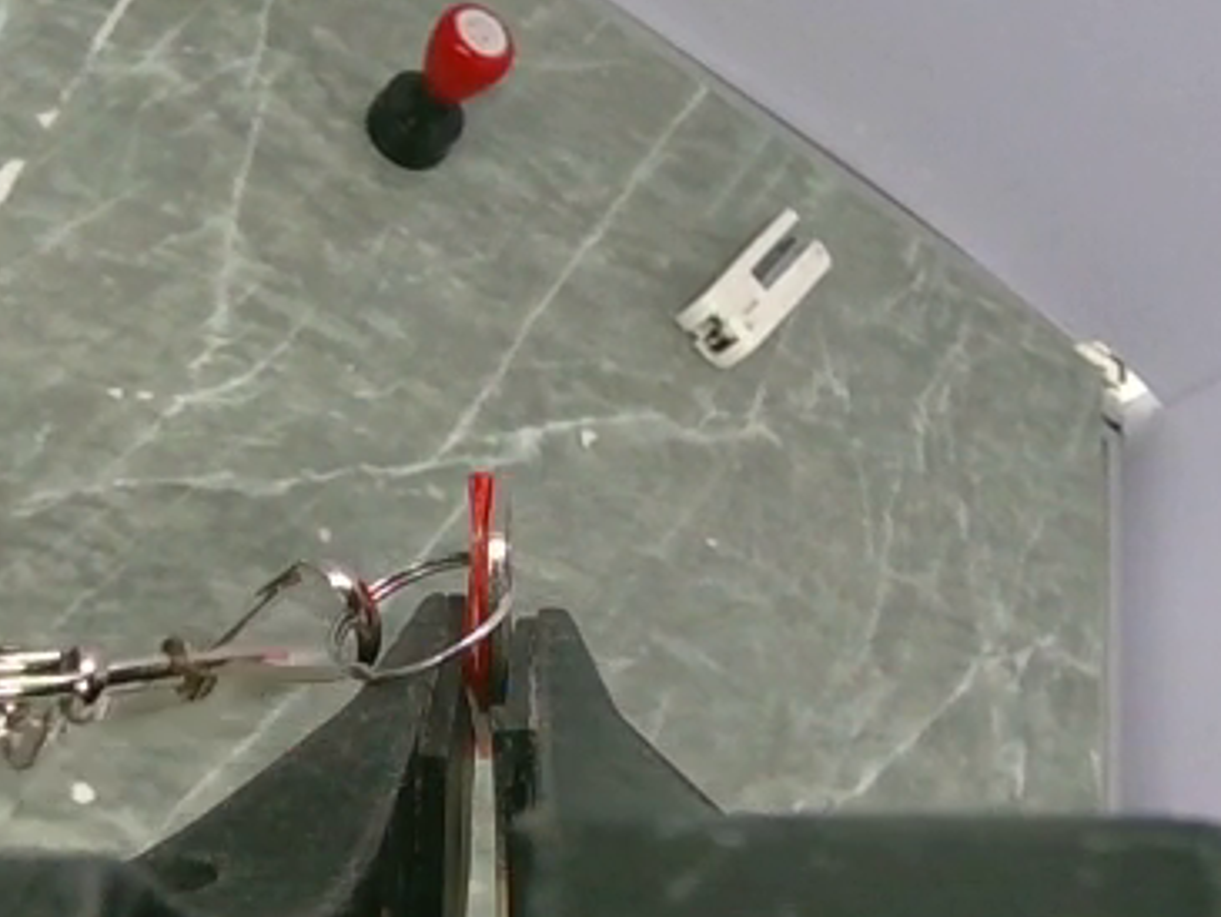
For my lab report, what is the width of the white clip @ x=747, y=302? 4.0cm
Where along the depth axis is the white clip @ x=747, y=302, counting from the camera? 64.3cm
How far into the scene is the red-topped black knob @ x=413, y=125, counting from the camera? 57.9cm
